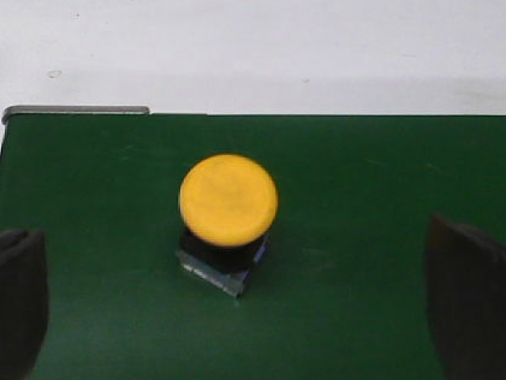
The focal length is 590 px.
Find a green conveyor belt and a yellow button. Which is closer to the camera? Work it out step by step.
Green conveyor belt: at (327, 324), depth: about 27.6 cm
Yellow button: at (228, 197), depth: about 23.0 cm
Comparison: 23.0 < 27.6
Closer to the camera: yellow button
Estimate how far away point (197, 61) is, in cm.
42.6
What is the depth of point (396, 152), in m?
0.323
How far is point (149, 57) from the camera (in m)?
0.426
